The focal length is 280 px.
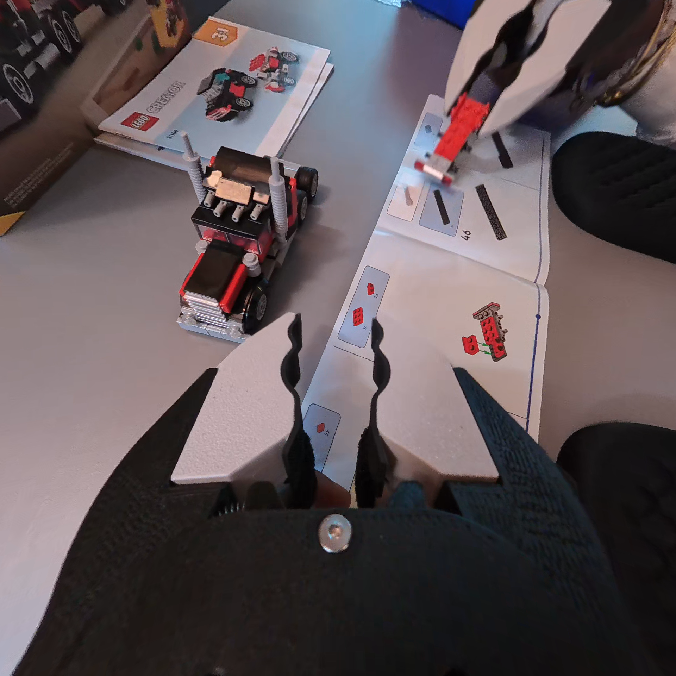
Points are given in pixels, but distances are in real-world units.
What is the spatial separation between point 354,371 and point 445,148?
0.581 feet

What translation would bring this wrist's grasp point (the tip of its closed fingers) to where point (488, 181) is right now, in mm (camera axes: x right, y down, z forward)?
(128, -123, 96)

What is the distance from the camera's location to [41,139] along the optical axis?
0.175 metres

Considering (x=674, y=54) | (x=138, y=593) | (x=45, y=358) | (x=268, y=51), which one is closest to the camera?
(x=138, y=593)

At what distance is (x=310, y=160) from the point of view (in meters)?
0.228

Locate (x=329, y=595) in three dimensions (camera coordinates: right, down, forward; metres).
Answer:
(-0.001, 0.038, 0.042)

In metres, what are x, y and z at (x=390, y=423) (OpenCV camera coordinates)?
(0.014, 0.022, 0.074)

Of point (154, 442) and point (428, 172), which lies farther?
point (428, 172)

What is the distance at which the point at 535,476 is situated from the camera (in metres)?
0.062

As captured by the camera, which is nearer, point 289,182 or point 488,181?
point 289,182

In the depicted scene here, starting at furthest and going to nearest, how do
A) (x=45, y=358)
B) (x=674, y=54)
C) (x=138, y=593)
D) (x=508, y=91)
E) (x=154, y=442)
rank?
(x=674, y=54)
(x=508, y=91)
(x=45, y=358)
(x=154, y=442)
(x=138, y=593)

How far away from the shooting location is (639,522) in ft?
0.412

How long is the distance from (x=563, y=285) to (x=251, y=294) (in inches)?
8.43

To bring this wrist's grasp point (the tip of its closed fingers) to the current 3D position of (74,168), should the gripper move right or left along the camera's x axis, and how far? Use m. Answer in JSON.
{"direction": "left", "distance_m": 0.182}

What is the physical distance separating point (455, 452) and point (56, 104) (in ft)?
0.952

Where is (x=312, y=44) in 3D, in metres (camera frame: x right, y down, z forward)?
(-0.028, -0.312, 0.302)

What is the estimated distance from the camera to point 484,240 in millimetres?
211

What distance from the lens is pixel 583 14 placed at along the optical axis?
0.177m

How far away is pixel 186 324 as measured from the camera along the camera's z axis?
15.1 centimetres

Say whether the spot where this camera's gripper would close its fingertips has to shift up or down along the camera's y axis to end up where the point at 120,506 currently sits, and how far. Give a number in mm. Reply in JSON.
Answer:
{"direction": "down", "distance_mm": 43}

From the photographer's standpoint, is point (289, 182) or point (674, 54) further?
point (674, 54)

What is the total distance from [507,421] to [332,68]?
36.2 cm

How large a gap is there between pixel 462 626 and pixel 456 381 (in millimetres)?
58

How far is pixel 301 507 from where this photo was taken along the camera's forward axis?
130 mm

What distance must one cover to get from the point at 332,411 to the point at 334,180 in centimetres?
17.7

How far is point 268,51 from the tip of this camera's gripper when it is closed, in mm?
312

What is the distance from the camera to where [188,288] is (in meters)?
0.127
